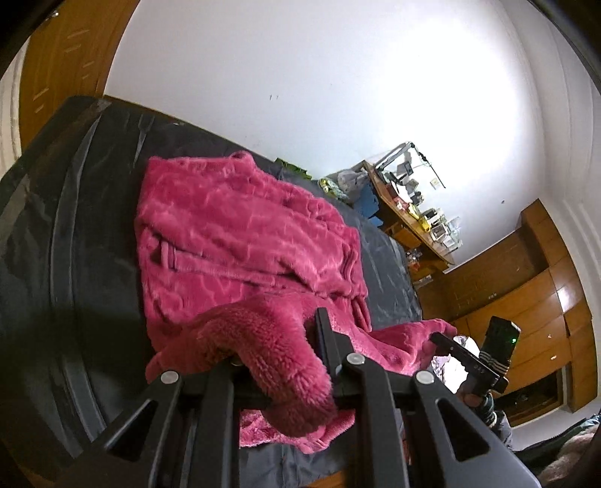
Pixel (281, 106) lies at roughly 135.6cm from the camera.
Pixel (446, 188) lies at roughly 205.9cm from the camera.
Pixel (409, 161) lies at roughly 177.8cm from the camera.
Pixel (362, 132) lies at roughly 156.1cm from the camera.
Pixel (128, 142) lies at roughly 34.8cm from the camera.
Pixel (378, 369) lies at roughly 7.1cm from the camera.
